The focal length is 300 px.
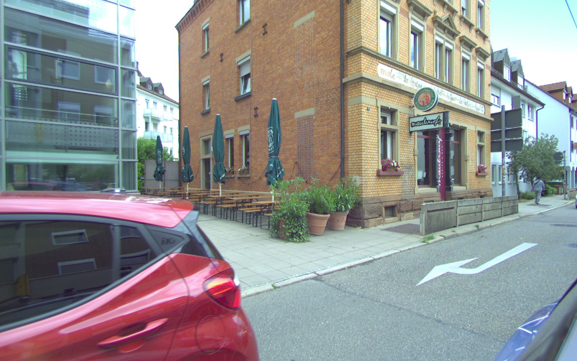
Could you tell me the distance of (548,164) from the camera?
2531 cm

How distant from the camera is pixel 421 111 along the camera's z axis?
37.0 feet

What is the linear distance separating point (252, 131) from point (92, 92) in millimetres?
6640

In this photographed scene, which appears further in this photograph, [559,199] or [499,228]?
[559,199]

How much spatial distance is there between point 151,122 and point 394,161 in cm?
4257

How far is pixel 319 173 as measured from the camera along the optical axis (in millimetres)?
10511

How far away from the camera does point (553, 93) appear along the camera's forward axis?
35.7 metres

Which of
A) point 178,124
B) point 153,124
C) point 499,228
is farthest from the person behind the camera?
point 153,124

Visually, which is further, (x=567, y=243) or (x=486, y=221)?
(x=486, y=221)

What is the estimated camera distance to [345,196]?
8603 mm

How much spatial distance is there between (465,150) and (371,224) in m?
8.07

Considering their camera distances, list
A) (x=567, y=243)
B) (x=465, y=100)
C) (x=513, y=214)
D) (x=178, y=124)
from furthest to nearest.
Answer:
(x=178, y=124), (x=465, y=100), (x=513, y=214), (x=567, y=243)

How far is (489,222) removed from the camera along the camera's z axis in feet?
33.7

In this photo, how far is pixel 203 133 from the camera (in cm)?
1765

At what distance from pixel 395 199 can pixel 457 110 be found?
6.14m

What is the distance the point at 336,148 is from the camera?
32.5ft

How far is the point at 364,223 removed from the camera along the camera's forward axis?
356 inches

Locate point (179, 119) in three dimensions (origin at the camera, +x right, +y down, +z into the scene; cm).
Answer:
(-731, -395, 2027)

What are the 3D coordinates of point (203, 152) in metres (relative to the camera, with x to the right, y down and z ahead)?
(-5.02, -1.62, 17.90)

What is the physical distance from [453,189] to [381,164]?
17.6ft

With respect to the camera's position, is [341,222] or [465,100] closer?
[341,222]

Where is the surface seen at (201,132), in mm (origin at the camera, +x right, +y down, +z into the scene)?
(-5110, -2745, 17865)

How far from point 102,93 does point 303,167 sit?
6631 millimetres
